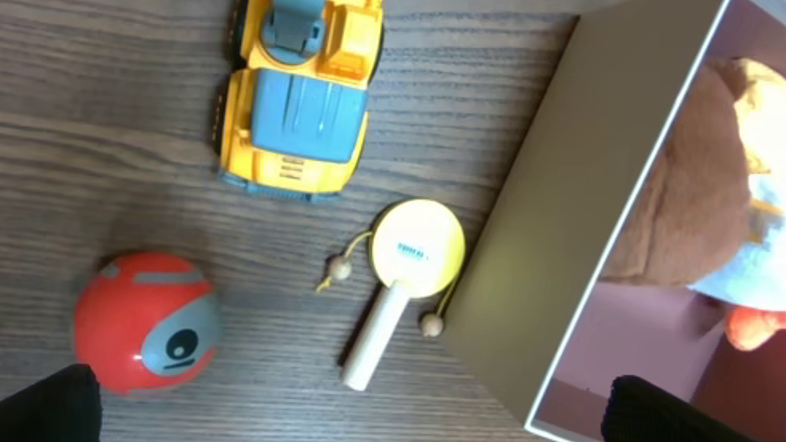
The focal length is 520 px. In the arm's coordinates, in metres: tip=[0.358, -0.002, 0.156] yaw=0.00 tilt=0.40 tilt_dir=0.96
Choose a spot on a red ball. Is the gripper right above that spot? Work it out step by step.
Red ball: pixel (149, 319)
Going straight down, the gripper lands at: (274, 233)
Gap right in the picture ≈ -0.051 m
Gap up in the picture ≈ -0.021 m
Picture right, in the arm's axes = (cos(yaw), sin(yaw)) = (cos(0.00), sin(0.00)) = (1.000, 0.000)
Picture up, in the arm's axes = (-sin(yaw), cos(yaw)) = (0.000, 1.000)
Move = gap right × picture right + gap up × picture up = -0.051 × (1.000, 0.000) + (-0.021) × (0.000, 1.000) = (-0.051, -0.021) m
Goal = tip + move = (0.358, -0.002) + (-0.051, -0.021) = (0.307, -0.023) m
Length of the move = √((-0.051)² + (-0.021)²) = 0.055 m
Lined up (within 0.02 m)? 0.055 ≥ 0.02, so no
